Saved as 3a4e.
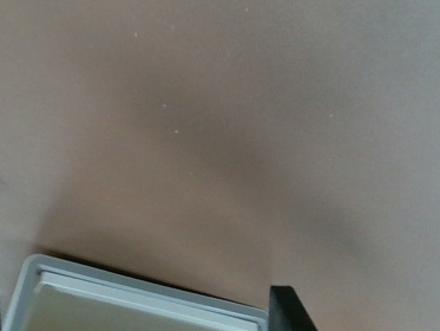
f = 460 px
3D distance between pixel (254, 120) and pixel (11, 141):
190 millimetres
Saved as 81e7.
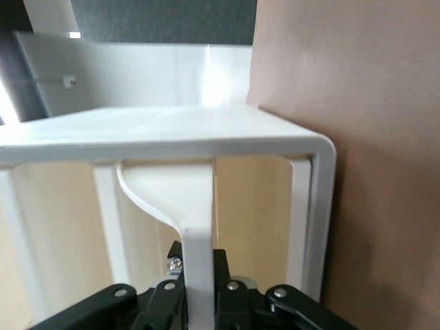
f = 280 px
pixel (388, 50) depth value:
140 millimetres
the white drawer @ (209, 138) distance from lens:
174 millimetres
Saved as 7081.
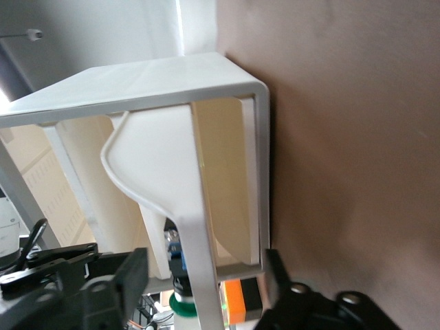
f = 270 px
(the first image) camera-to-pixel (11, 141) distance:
344 millimetres
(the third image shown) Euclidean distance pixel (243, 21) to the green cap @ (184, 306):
352 millimetres
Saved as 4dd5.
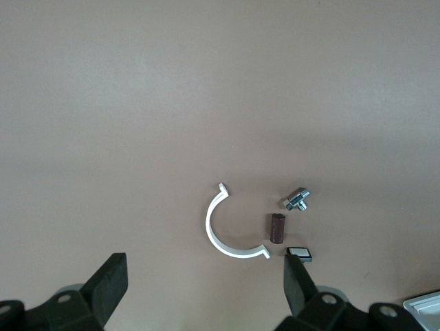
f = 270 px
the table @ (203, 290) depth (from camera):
644 millimetres
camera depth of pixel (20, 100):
555 millimetres
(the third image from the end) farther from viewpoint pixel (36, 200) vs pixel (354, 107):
pixel (36, 200)
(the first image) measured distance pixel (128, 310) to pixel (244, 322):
133 millimetres
